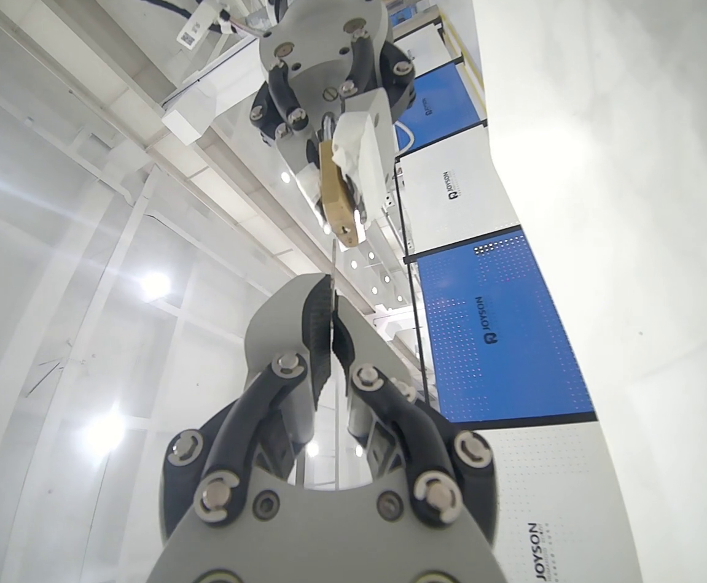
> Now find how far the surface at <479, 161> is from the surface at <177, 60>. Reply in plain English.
I'd say 4.27 m.
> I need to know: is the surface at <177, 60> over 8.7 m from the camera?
No.
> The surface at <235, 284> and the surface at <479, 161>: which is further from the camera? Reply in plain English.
It's the surface at <235, 284>.
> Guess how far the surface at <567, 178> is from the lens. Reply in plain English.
I'd estimate 0.31 m.
